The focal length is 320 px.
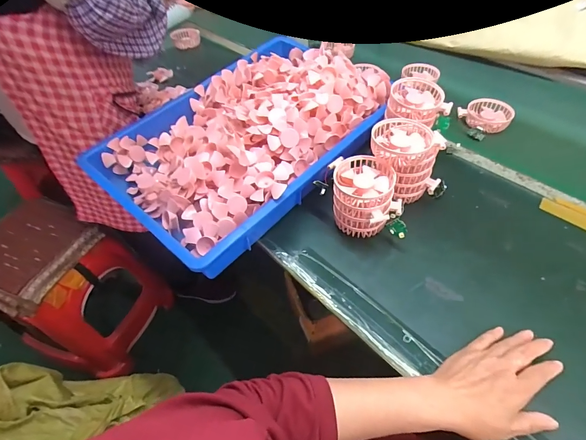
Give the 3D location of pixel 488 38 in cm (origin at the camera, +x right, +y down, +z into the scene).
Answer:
(53.5, -49.6, 87.1)

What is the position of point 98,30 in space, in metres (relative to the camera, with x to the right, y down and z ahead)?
(-0.330, -0.321, 0.540)

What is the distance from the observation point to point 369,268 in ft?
1.626

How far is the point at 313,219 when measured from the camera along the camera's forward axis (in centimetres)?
56.0

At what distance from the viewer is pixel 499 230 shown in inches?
20.24

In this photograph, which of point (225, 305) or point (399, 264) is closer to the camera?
point (399, 264)

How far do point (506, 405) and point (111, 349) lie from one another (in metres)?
1.049

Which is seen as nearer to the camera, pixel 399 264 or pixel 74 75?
pixel 399 264

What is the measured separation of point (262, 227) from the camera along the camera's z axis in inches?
20.21

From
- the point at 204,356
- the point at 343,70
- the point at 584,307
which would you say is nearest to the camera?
the point at 584,307

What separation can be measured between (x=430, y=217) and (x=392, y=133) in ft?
0.520

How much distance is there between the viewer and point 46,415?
654 mm

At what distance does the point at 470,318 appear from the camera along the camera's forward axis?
0.430 meters

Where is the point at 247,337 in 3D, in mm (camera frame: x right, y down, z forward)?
(-177, 454, 1231)

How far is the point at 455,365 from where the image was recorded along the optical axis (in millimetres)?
366

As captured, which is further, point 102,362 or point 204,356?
point 204,356

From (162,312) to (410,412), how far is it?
0.964 meters

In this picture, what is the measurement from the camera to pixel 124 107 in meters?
0.684

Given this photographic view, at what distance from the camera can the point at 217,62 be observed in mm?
967

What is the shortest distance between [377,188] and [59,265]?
0.766 meters

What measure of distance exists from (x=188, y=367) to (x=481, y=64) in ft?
4.394

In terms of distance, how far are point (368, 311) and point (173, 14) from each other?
121.0 cm

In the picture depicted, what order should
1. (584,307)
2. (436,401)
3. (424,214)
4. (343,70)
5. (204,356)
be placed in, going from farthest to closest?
(204,356), (343,70), (424,214), (584,307), (436,401)
